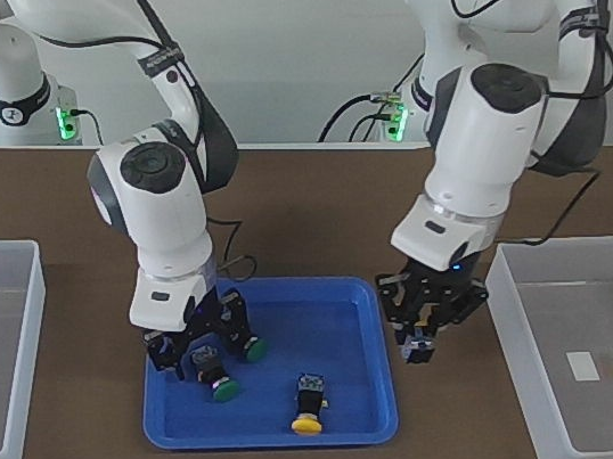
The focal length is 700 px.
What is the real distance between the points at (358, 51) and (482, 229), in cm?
88.1
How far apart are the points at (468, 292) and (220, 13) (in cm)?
102.5
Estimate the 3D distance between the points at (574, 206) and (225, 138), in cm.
68.6
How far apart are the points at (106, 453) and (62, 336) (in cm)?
19.7
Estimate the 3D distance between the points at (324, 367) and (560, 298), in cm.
38.9
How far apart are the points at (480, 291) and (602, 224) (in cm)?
27.3
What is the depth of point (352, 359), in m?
0.940
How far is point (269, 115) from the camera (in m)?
2.009
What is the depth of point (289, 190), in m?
1.190
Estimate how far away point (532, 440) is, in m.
0.922
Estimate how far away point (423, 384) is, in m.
0.982
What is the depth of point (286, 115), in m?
2.010
